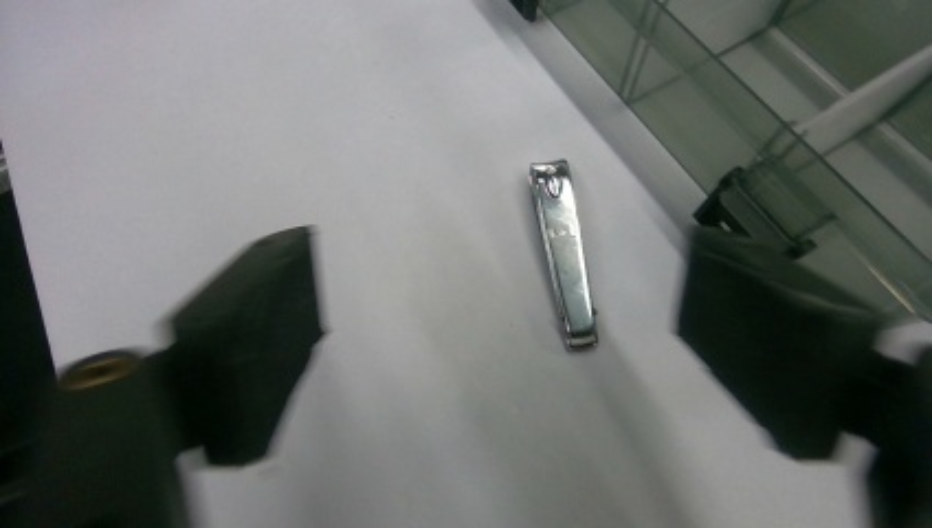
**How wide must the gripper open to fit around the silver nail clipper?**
11 mm.

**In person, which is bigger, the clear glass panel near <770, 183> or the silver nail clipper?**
The silver nail clipper.

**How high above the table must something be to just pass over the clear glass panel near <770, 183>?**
34 mm.

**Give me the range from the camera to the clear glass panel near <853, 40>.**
148 mm.

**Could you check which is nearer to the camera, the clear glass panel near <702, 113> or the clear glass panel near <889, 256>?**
The clear glass panel near <889, 256>.

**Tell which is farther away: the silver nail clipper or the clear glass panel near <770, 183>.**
The silver nail clipper.

